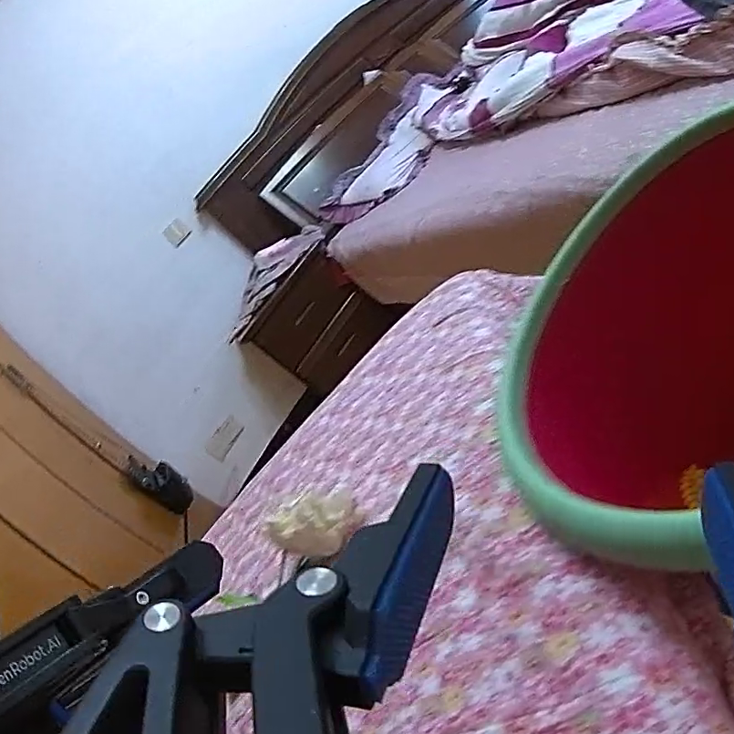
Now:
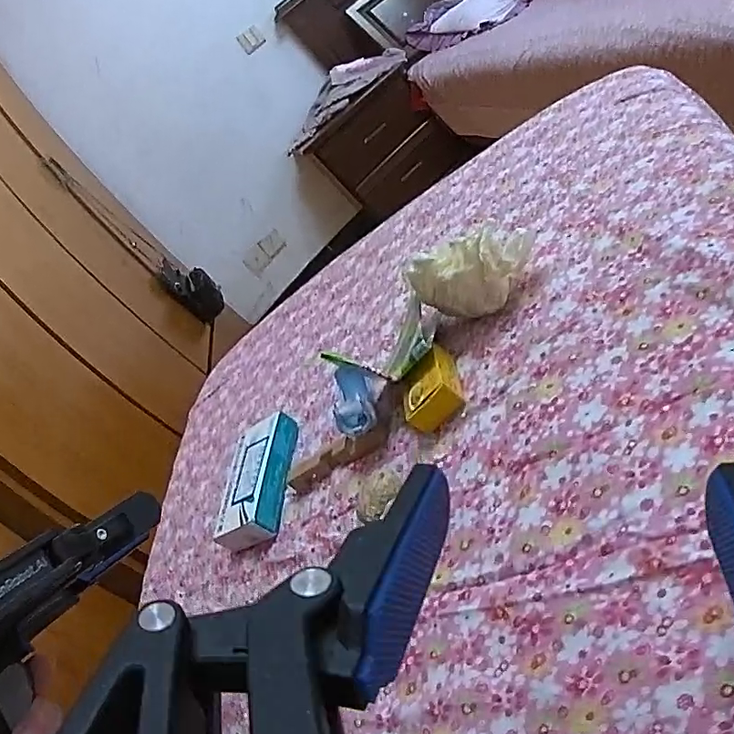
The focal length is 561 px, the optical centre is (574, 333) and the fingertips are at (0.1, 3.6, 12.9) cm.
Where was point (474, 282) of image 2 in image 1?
[309, 537]
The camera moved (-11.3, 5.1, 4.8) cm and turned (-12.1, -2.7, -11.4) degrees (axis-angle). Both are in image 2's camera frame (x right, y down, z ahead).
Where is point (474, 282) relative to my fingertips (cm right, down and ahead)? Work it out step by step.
Match in image 1: (309, 537)
Lens distortion: too large to triangulate
Estimated depth ~ 27.5 cm
Right of the camera = (x - centre x) * depth / focal length = (474 - 574) * 27.5 / 561 = -4.9 cm
Down from the camera = (y - centre y) * depth / focal length = (282 - 333) * 27.5 / 561 = -2.5 cm
From the fingertips = (right, down, depth) - fingertips = (-4.9, -2.5, 27.5) - (0.1, 3.6, 12.9) = (-5.0, -6.1, 14.6) cm
Is that point where the fingertips would close? no
